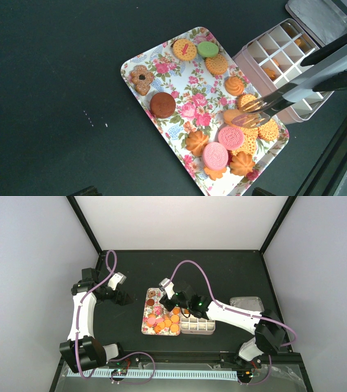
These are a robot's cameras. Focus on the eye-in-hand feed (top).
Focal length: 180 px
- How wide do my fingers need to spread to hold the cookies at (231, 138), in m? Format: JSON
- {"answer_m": 0.044}
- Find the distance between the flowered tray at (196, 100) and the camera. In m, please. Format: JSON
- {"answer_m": 0.334}
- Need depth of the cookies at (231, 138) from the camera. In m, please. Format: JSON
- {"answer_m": 0.306}
